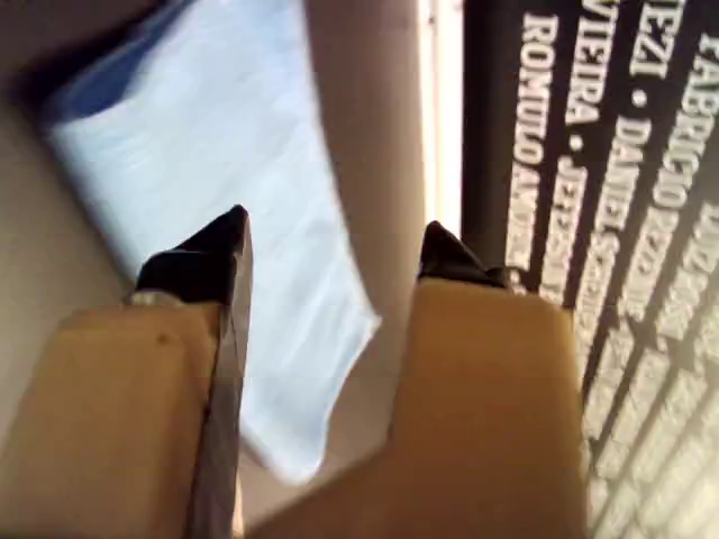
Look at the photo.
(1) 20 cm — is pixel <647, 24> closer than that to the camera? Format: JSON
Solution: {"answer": false}
